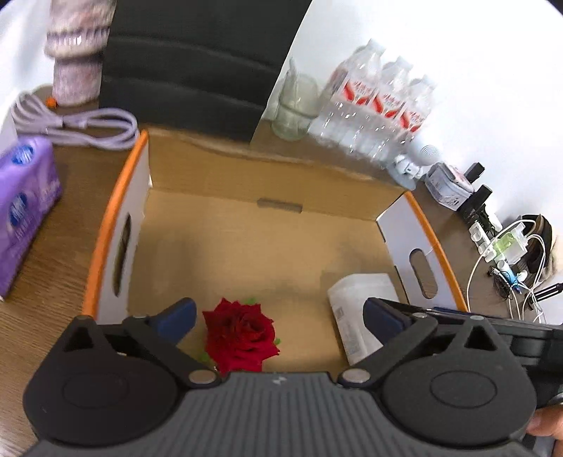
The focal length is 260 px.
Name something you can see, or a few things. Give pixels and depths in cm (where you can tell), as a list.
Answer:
- open cardboard box (267,176): 27.9 cm
- coiled cable (77,123)
- red rose (241,336): 16.4 cm
- purple tissue pack (21,211)

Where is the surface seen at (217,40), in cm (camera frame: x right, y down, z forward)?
(-8.1, -25.1, 26.4)

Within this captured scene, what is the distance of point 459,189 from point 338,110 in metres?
0.362

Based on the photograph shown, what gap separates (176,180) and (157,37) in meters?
0.208

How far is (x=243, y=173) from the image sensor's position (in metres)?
0.271

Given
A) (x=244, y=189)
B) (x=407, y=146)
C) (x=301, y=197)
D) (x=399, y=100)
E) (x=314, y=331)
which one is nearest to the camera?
(x=314, y=331)

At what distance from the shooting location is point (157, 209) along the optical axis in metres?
0.249

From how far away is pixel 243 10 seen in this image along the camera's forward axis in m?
0.235

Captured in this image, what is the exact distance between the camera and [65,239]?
0.187 m

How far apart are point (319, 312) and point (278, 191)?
0.465ft

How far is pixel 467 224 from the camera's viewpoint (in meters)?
0.557

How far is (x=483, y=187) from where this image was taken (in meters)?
0.501

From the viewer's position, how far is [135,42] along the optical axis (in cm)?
23.9

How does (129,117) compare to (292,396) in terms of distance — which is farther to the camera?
(129,117)

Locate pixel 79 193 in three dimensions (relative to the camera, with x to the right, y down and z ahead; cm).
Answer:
(-21.7, -4.5, 22.1)

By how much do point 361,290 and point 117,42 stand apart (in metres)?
0.426

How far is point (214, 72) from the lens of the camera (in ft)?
0.979
